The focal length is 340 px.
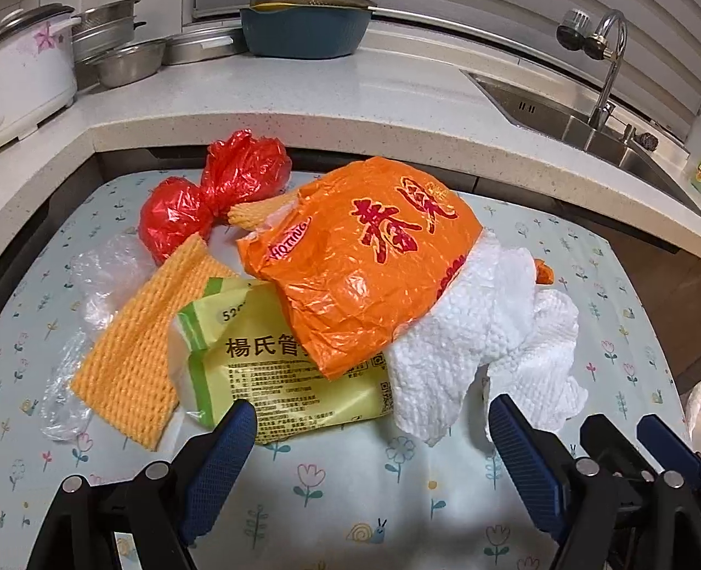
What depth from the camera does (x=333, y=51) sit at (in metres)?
0.54

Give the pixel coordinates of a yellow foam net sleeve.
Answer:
(145, 344)

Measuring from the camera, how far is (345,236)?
0.437ft

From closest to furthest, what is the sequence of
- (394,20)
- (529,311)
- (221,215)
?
(529,311) < (221,215) < (394,20)

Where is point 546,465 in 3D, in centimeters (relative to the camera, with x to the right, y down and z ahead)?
(4.9, 4.5, 6.6)

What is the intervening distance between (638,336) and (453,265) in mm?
261

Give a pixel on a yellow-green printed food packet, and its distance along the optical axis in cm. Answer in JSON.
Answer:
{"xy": [282, 373], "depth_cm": 16.6}

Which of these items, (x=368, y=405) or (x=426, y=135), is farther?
(x=426, y=135)

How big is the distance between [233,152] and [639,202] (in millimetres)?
495

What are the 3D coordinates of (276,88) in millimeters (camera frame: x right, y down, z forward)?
(-99, -257, 381)

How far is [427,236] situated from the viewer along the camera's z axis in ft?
0.50

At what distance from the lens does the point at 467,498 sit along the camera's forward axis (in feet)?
0.50

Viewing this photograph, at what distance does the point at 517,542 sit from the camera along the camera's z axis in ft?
0.43

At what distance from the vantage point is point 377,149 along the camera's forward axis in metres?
0.34

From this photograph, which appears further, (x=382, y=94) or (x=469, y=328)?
(x=382, y=94)

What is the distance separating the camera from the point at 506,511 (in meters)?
0.14

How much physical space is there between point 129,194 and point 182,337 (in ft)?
1.01

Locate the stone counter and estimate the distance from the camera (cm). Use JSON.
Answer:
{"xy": [315, 113], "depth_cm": 31.7}

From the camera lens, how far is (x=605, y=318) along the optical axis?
0.25 m

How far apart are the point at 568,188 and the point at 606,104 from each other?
60.3 centimetres

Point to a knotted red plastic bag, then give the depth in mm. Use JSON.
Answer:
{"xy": [210, 190], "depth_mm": 261}
